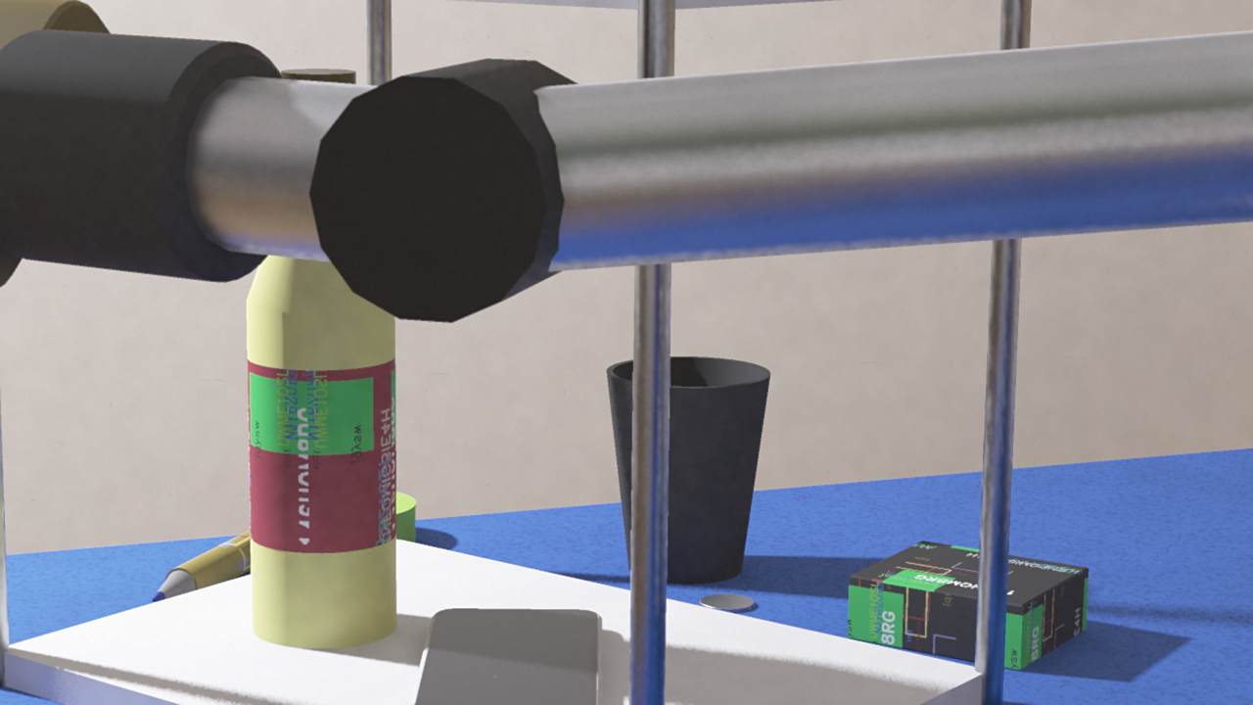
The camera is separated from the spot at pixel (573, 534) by 125 cm.
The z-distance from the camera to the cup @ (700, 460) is 114 cm.
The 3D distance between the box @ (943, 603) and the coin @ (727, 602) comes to 11 cm.
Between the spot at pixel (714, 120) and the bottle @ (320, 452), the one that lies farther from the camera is the bottle @ (320, 452).
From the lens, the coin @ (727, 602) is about 112 cm away.
